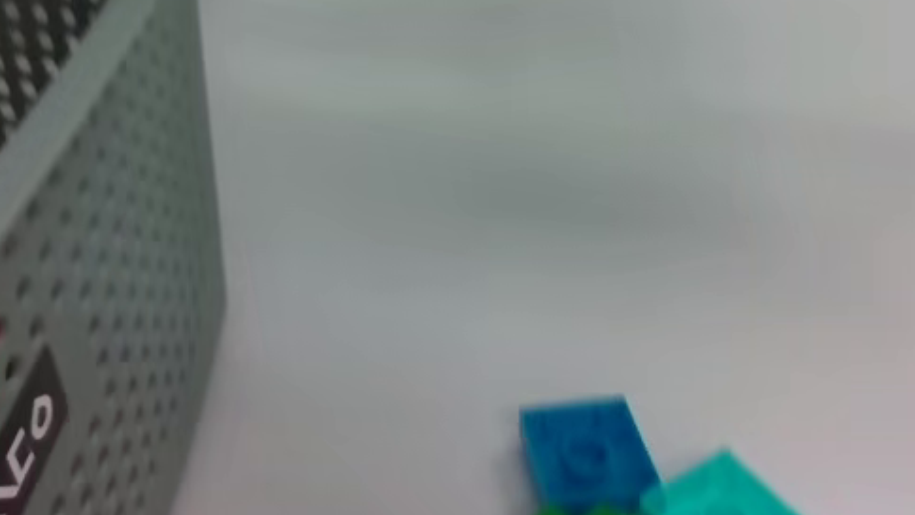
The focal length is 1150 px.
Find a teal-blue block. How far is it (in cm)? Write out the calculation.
Position in the image: (717, 504)
Edge pixels: (644, 497), (778, 497)
Size in pixels = 778 - 644 = 134 px
Actual size ≈ 3.5 cm
Depth = focal length × actual size / size in pixels = 1150 × 3.5 / 134 = 30.0 cm
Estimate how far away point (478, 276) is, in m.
0.40
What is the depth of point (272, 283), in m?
0.40
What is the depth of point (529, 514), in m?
0.32
